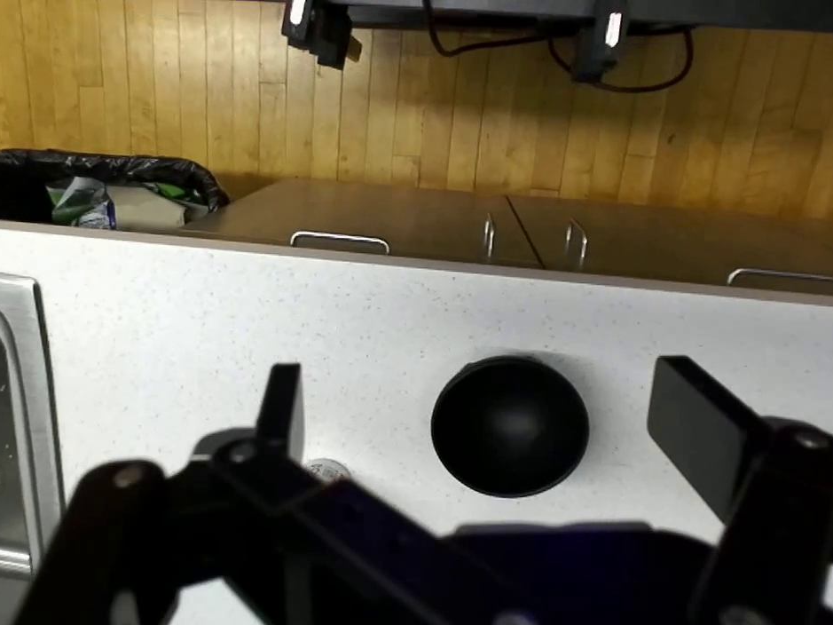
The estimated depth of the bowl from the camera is 21.6 in.
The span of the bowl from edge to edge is 4.9 in.
